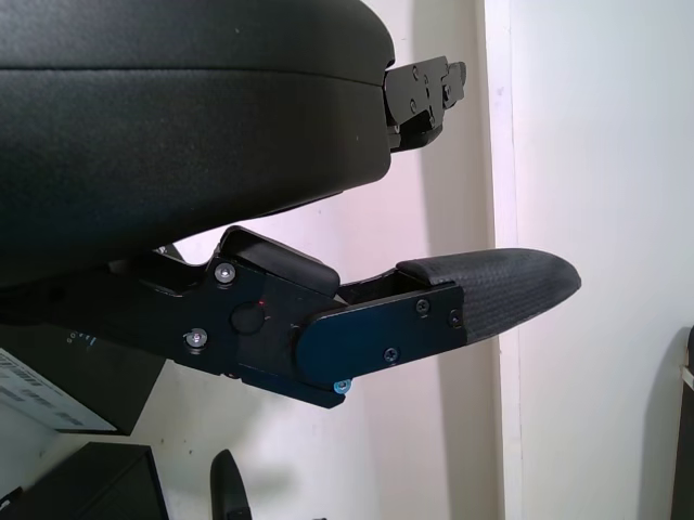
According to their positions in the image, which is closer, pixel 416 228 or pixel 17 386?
pixel 17 386

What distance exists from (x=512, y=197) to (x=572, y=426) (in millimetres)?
346

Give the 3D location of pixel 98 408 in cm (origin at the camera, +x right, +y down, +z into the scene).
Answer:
(-9.9, 6.0, 16.8)

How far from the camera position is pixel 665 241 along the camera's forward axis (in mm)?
565

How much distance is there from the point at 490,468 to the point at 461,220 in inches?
14.72

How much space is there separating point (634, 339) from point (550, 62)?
15.50 inches

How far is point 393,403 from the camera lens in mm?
616

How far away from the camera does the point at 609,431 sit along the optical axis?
0.61m

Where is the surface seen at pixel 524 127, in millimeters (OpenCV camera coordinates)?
(229, -168, 544)

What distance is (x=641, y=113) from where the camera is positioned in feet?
1.76

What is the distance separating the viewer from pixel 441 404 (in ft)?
2.02

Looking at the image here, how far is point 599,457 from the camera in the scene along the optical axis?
0.62 meters

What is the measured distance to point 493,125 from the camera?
0.55m

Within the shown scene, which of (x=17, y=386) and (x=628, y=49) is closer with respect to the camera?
(x=17, y=386)

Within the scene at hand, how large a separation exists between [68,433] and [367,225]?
456 millimetres

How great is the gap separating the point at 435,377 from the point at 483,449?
0.448 ft

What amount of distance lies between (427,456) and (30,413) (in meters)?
0.57

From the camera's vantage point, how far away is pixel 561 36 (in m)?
0.52

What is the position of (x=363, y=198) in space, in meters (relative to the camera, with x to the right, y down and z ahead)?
(0.024, -0.082, 0.592)

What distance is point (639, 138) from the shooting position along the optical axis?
0.54 metres

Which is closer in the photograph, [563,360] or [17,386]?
[17,386]
